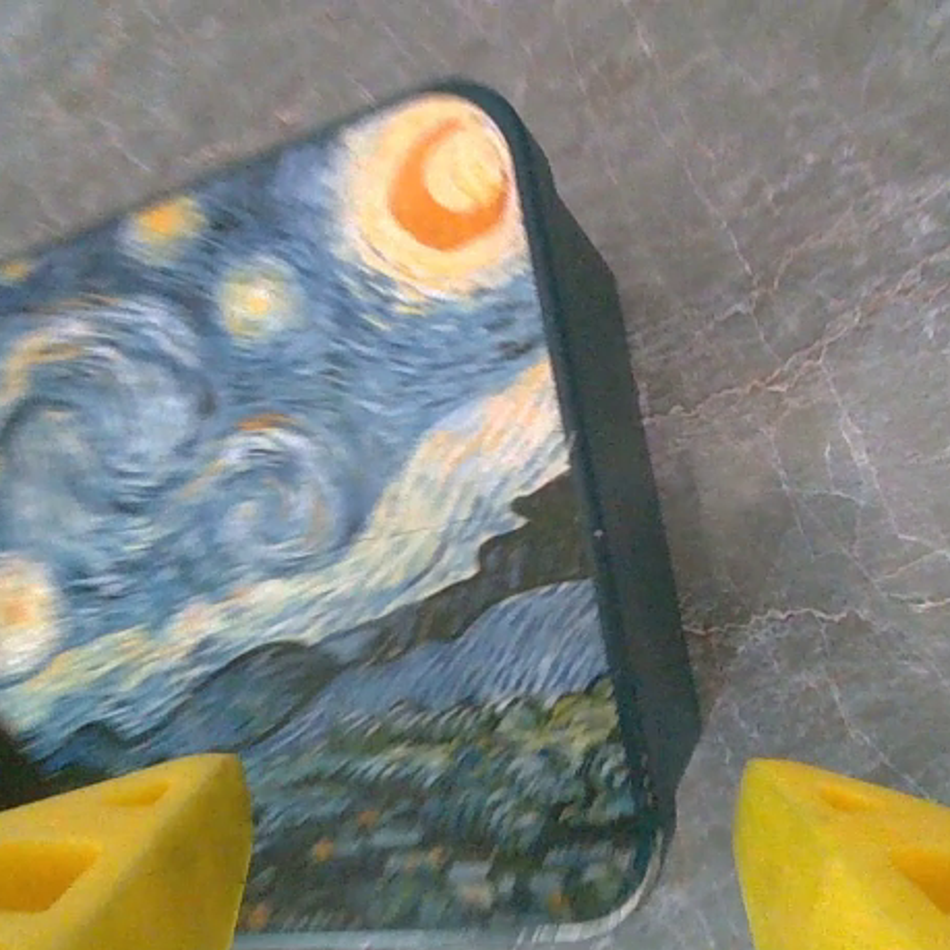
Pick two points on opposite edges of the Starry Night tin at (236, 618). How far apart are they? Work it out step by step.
Physical size ≈ 12.5 cm
Endpoints: (155, 202), (298, 934)
Apparent size = √((298 - 155)² + (934 - 202)²) = 746 px
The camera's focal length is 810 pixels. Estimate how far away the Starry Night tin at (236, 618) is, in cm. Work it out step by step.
Depth = focal length × physical size / apparent size = 810 × 12.5 / 746 = 13.6 cm
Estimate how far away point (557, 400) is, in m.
0.116
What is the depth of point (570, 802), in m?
0.113
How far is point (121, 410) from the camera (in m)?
0.143
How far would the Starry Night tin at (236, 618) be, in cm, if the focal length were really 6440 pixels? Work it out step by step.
Depth = focal length × physical size / apparent size = 6440 × 12.5 / 746 = 107.9 cm
